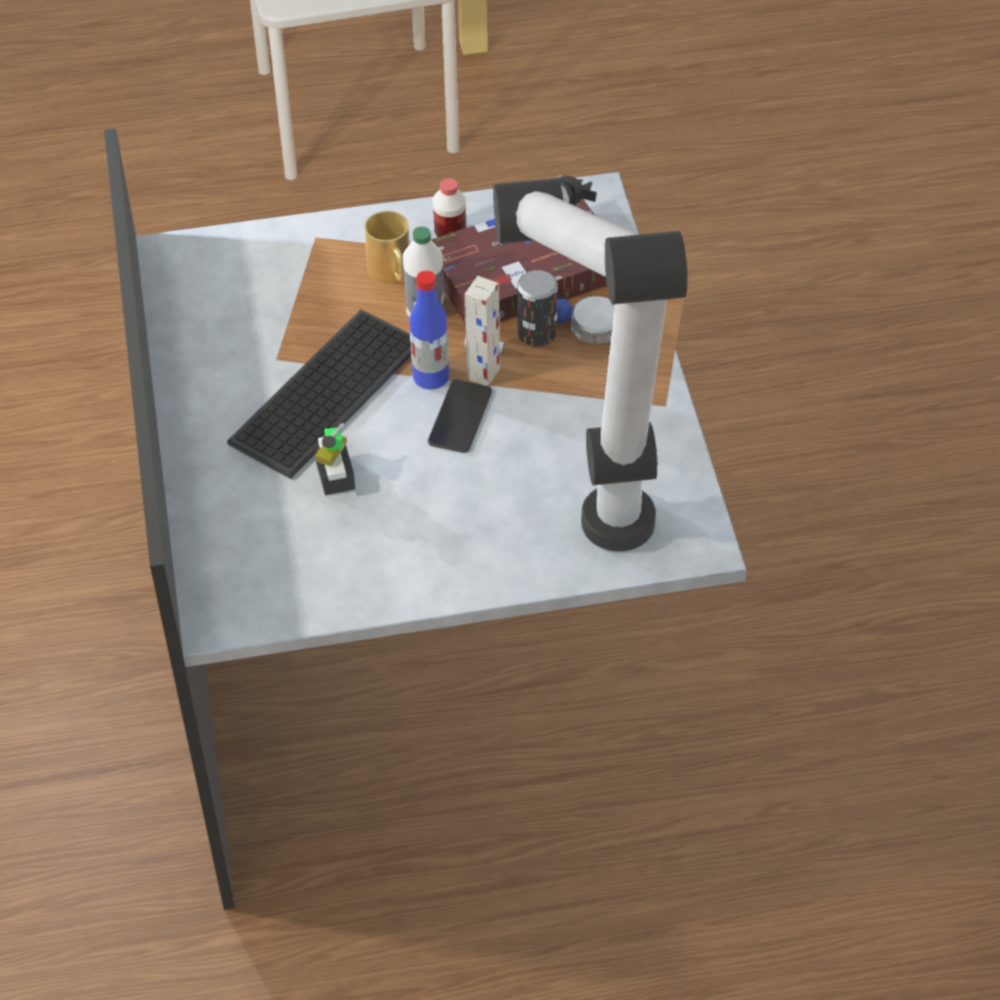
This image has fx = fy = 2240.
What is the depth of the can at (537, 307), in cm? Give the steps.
Actual size ≈ 13.1 cm
Endpoints: (537, 270), (537, 346)
Apparent size = 346 - 270 = 76 px
Distance from the camera = focal length * actual size / apparent size = 2240 * 13.1 / 76 = 386.1 cm
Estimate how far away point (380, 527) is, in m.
3.505
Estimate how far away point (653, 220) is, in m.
5.014
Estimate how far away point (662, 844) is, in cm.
399.1
